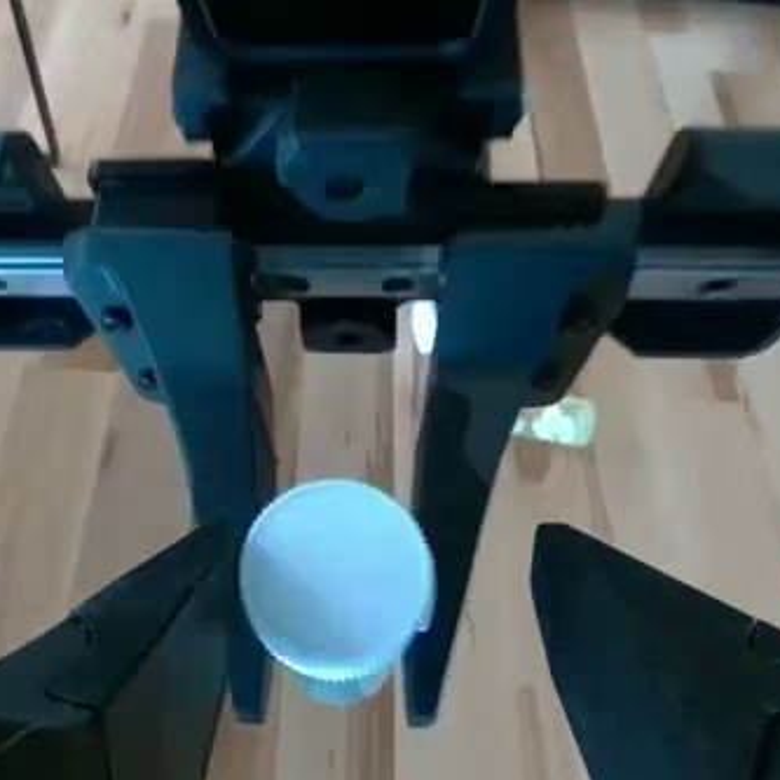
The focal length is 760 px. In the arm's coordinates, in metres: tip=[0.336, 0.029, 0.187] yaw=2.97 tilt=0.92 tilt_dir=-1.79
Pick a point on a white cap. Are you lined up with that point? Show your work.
White cap: at (336, 570)
Going straight down, the gripper lands at: (400, 560)
Offset right in the picture ~ -0.010 m
Offset up in the picture ~ -0.004 m
Picture right, in the arm's axes = (cos(yaw), sin(yaw)) = (cos(2.97), sin(2.97)) = (-0.985, 0.171)
Picture up, in the arm's axes = (-sin(yaw), cos(yaw)) = (-0.171, -0.985)
Move = offset right * picture right + offset up * picture up = -0.010 * (-0.985, 0.171) + (-0.004) * (-0.171, -0.985) = (0.011, 0.002) m
New position = tip + move = (0.336, 0.029) + (0.011, 0.002) = (0.347, 0.031) m
Length of the move = sqrt(0.011**2 + 0.002**2) = 0.011 m
Lined up (within 0.02 m)? 0.011 < 0.02, so yes
